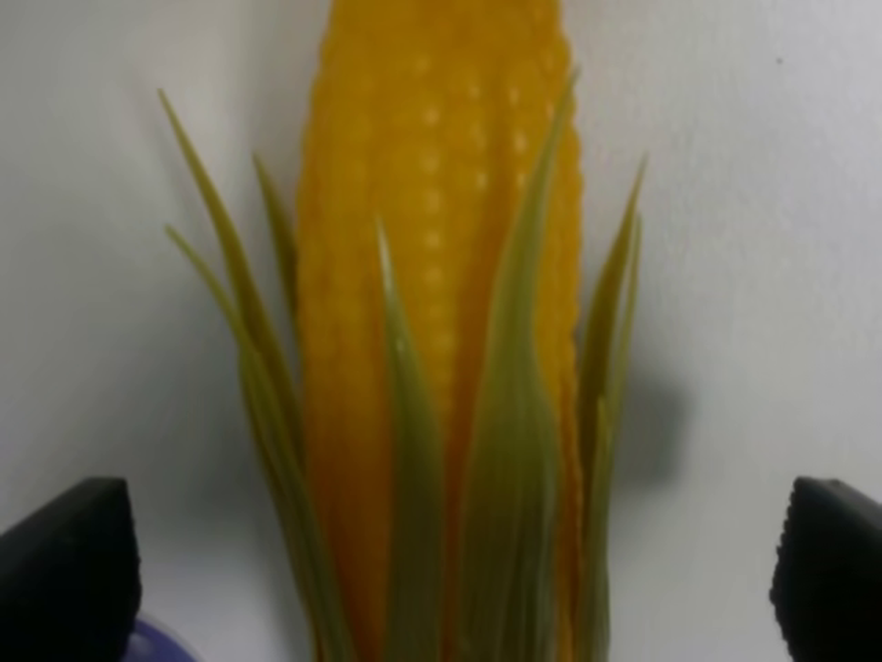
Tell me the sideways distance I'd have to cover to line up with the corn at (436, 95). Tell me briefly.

Roughly 4 millimetres to the left.

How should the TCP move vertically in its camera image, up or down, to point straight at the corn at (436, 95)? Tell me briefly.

It's up.

